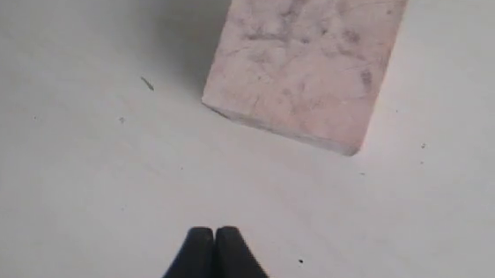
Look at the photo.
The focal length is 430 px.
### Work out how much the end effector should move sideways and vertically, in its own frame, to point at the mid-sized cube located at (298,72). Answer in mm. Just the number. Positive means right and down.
41, -31

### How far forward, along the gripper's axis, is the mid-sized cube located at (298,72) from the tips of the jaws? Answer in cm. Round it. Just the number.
10

